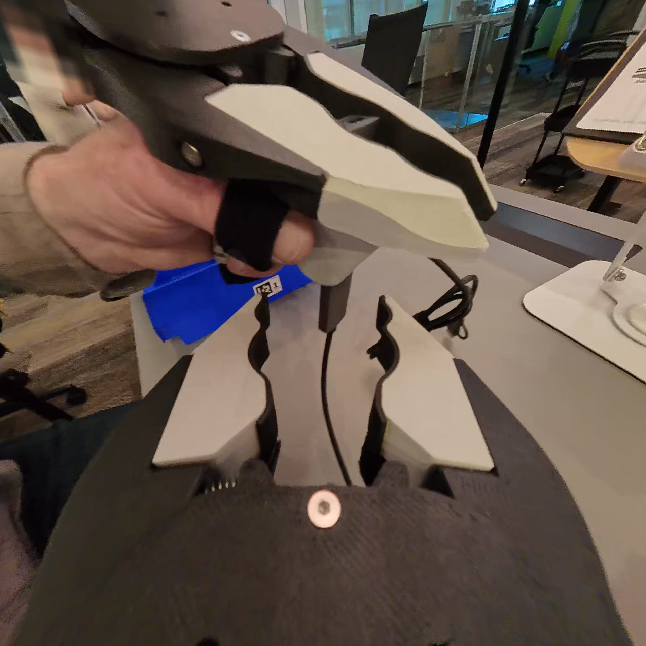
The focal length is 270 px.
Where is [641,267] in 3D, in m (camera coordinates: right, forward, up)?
(0.439, 0.374, 0.077)

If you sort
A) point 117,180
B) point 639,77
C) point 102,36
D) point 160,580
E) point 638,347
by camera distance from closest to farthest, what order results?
point 160,580
point 102,36
point 117,180
point 639,77
point 638,347

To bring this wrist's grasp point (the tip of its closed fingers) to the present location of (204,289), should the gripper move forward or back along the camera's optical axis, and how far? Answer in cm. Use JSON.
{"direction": "forward", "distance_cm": 17.8}

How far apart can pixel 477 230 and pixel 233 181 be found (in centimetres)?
7.6

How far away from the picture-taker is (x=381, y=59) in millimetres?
1030

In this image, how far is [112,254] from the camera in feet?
0.49

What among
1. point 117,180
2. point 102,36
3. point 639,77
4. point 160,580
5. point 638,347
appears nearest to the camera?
point 160,580

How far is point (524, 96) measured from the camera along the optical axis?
12.586 feet

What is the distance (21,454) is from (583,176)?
122.23 inches

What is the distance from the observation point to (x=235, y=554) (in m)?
0.04

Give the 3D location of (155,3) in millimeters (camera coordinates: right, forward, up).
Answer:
(-52, 84, 99)

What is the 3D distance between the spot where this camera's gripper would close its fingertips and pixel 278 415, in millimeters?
182

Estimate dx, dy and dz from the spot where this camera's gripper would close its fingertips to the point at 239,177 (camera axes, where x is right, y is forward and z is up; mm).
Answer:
(-24, -77, 25)

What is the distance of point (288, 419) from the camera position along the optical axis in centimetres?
28.3

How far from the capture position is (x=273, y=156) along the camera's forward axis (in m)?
0.07

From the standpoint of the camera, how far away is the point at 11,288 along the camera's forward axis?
15.1 centimetres

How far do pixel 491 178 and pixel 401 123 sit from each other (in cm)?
272.8

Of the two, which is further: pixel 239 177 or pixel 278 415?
pixel 278 415

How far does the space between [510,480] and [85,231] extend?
0.629 feet

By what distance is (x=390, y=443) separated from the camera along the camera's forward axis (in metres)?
0.07

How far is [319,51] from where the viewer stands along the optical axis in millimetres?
108

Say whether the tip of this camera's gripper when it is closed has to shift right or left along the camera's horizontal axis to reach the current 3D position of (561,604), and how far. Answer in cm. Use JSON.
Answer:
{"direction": "right", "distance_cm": 3.5}

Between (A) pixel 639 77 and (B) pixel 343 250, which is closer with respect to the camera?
(B) pixel 343 250

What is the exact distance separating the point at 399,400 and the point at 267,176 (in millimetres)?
71

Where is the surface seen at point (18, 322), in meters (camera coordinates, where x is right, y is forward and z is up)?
(-1.826, 1.622, 0.003)

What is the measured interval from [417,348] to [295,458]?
208mm

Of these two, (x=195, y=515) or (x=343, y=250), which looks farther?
(x=343, y=250)
